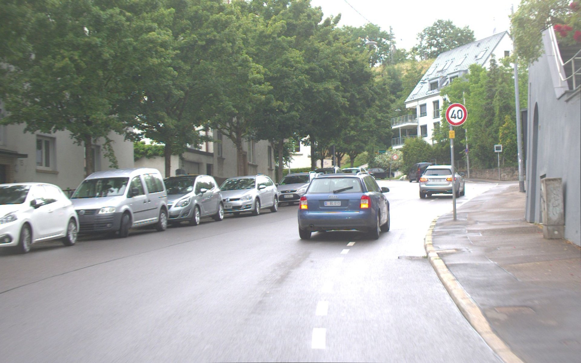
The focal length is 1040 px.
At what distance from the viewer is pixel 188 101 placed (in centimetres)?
3878

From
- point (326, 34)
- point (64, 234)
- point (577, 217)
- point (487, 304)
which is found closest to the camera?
point (487, 304)

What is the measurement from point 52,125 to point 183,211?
187 inches

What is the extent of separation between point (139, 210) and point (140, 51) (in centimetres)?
522

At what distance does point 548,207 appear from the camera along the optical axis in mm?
23387

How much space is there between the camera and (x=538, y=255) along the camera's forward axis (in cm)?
1649

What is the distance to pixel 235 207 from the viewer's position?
36.9 meters

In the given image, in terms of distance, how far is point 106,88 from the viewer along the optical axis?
30.7m

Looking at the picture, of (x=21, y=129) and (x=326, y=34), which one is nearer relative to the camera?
(x=21, y=129)

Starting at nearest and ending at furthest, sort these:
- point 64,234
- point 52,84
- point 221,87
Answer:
point 64,234, point 52,84, point 221,87

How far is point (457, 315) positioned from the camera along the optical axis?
11.0 m

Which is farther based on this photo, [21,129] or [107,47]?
[21,129]

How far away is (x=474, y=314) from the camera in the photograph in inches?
418

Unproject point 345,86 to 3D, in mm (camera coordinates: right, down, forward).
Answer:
(3139, -4991, 57352)

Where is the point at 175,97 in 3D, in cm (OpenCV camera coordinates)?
(-408, -288, 3727)

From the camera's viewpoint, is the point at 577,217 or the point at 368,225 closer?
the point at 577,217

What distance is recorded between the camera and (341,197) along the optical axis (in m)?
21.1

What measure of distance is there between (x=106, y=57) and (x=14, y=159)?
19.3 feet

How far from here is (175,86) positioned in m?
34.5

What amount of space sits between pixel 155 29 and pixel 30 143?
23.3 feet

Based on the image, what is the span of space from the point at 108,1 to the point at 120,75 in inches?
114

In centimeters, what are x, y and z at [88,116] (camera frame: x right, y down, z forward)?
(-587, -180, 3037)

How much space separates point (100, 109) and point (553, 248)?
16.1m
